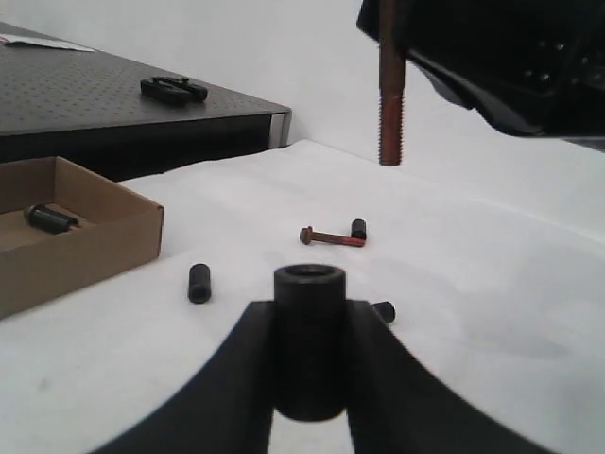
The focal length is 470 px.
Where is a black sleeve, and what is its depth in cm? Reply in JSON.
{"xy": [307, 340], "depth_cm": 10.5}
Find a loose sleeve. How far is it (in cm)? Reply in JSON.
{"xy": [358, 229], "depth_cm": 53.5}
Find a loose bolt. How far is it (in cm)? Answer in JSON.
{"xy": [331, 236], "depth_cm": 51.6}
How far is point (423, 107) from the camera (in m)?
0.804
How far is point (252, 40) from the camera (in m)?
0.953
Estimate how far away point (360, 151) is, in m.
0.894
